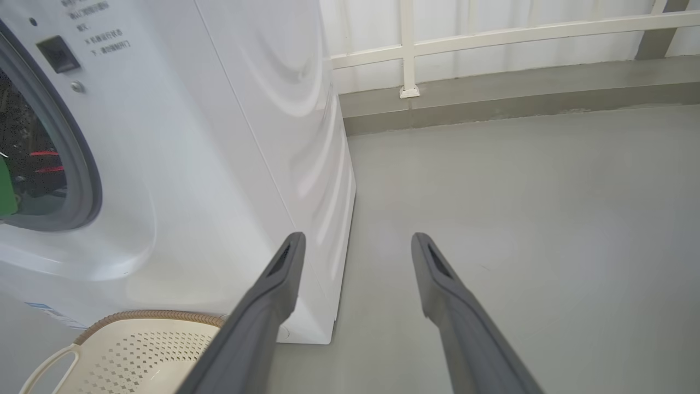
is the surface at <555, 210> further away than 20 centimeters from cam yes
Report the depth value at the surface at <518, 82>. 91.3 centimeters
Is the camera more than 56 centimeters away from the surface at <187, 222>? no
What is the depth value of the surface at <98, 237>? 32.3 centimeters
Looking from the camera, how much further away is the surface at <396, 125> than the surface at <201, 145>? 75.6 centimeters
How far does the surface at <518, 82> sit from the surface at <153, 91>? 108.1 centimeters
I'd like to know the distance between the surface at <98, 237> and the surface at <201, 145>. 25.8 centimeters
